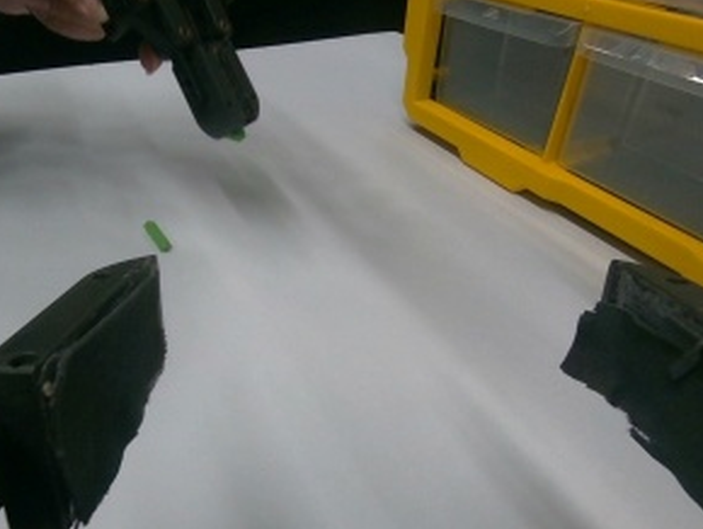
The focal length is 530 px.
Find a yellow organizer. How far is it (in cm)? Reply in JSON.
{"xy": [568, 78], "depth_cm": 29.5}
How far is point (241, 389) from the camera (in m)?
0.211
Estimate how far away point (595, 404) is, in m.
0.209
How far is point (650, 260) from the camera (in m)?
0.287
